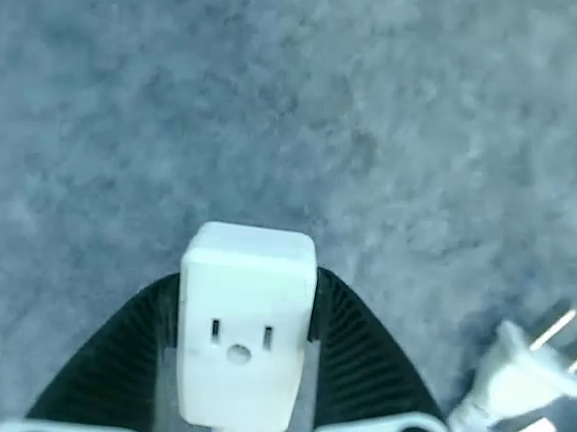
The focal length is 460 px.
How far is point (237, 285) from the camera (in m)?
0.11
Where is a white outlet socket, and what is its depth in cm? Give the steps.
Location: (247, 331)
Edge pixels: (178, 328), (303, 344)
Apparent span = sqrt((303 - 178)^2 + (344 - 328)^2) = 126 px
Physical span ≈ 3.1 cm
Depth = focal length * physical span / apparent span = 460 * 3.1 / 126 = 11.3 cm
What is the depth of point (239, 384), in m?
0.12
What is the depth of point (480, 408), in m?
0.13
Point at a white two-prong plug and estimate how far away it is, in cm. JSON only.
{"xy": [518, 372], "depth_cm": 12.5}
